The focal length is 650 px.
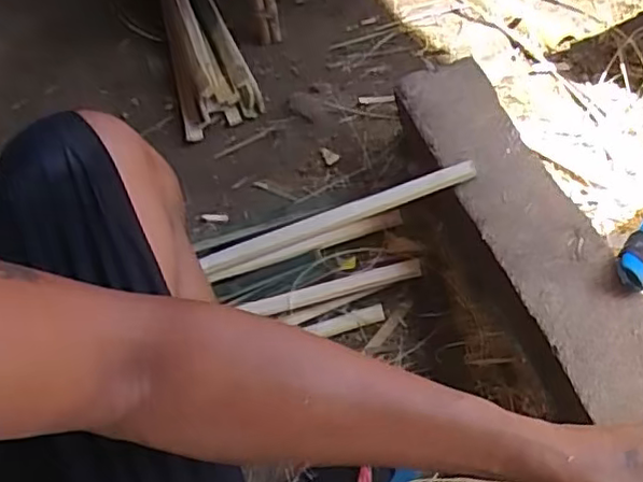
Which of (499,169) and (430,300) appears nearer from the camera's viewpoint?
(499,169)

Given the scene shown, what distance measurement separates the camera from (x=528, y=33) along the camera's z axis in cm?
105.0

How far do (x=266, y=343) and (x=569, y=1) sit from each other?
1032 mm

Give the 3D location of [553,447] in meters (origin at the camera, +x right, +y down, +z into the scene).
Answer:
(0.129, 0.115, 0.337)

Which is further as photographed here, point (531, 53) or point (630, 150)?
point (531, 53)

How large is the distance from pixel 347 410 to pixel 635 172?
2.225 feet

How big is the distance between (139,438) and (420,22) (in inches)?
38.01

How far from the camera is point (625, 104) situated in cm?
90.7

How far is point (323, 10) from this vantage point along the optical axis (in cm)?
121.8

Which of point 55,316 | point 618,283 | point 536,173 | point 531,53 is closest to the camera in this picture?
point 55,316

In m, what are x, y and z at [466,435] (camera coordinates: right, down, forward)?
(0.080, 0.107, 0.342)

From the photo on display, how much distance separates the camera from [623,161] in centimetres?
85.9

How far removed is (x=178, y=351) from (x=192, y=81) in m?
0.757

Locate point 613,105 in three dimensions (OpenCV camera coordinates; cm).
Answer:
(43.0, -20.3, 91.0)

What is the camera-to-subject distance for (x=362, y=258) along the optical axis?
836mm

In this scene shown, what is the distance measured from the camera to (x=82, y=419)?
1.089 feet

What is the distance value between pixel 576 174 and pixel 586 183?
18mm

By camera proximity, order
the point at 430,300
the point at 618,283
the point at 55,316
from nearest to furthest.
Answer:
the point at 55,316, the point at 618,283, the point at 430,300

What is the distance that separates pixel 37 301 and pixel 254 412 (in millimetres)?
110

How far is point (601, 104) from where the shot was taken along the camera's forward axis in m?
0.915

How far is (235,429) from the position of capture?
35.0 centimetres

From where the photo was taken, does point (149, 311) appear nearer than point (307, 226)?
Yes

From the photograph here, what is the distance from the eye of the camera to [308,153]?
0.963 m
